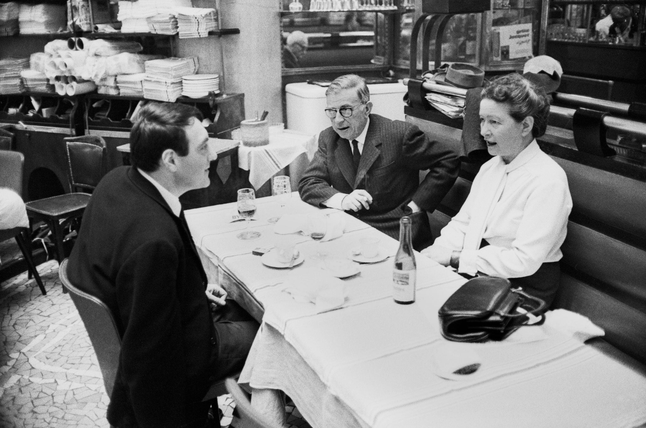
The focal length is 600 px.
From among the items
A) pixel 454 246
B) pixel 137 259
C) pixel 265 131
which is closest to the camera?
pixel 137 259

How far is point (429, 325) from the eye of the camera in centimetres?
176

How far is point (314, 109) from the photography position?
549 centimetres

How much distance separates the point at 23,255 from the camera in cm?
465

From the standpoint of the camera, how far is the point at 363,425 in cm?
142

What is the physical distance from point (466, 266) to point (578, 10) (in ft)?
15.2

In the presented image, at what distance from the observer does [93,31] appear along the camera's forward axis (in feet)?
18.9

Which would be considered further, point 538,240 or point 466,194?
point 466,194

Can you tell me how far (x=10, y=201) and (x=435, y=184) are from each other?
8.72 feet

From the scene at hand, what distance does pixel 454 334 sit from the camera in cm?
169

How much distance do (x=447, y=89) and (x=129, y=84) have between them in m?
3.34

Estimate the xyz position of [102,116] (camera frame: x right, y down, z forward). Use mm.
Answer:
(-2127, -941, 5801)

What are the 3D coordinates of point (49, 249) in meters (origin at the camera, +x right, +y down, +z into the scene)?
(-2.29, 0.30, 5.05)

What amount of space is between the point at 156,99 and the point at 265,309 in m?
3.86

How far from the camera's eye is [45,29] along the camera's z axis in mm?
6102

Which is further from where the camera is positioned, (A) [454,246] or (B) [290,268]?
(A) [454,246]

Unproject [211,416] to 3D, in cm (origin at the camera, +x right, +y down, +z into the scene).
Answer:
(-42, 76, 225)

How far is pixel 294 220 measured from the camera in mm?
2646

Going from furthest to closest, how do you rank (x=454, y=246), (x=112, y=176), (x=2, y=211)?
(x=2, y=211), (x=454, y=246), (x=112, y=176)

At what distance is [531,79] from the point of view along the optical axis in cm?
290

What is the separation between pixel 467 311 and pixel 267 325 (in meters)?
0.62

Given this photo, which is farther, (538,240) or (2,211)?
(2,211)

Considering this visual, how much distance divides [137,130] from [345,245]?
36.7 inches
